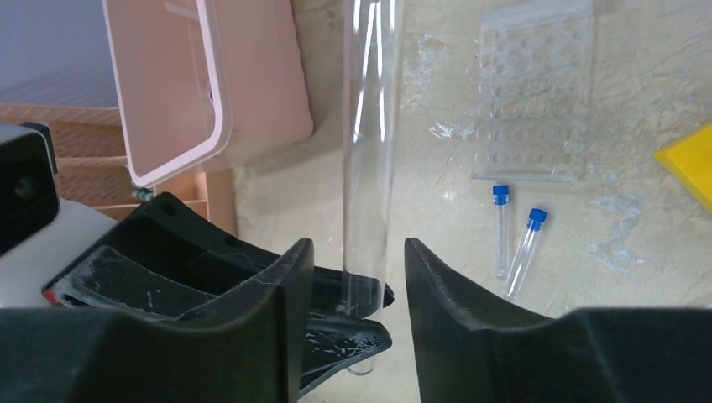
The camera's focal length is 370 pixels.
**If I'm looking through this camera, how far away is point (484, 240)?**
That's 33.6 cm.

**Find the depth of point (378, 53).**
Looks like 13.9 cm.

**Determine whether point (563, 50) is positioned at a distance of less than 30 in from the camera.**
yes

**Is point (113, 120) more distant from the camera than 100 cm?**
no

